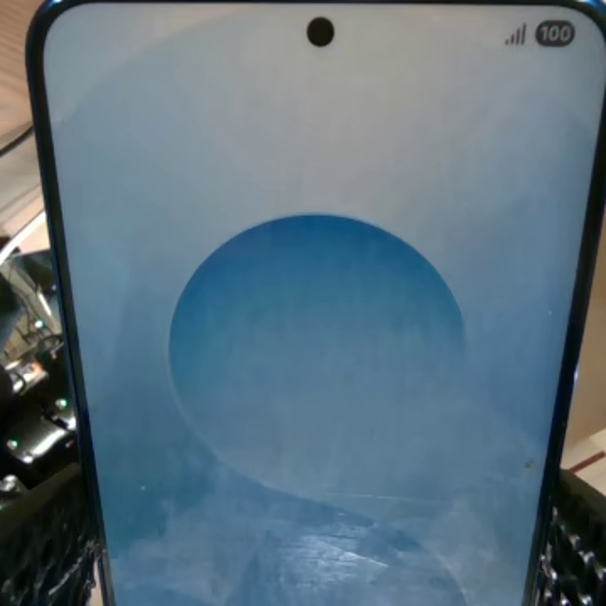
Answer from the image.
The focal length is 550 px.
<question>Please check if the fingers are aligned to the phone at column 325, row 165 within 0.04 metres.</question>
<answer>No.</answer>
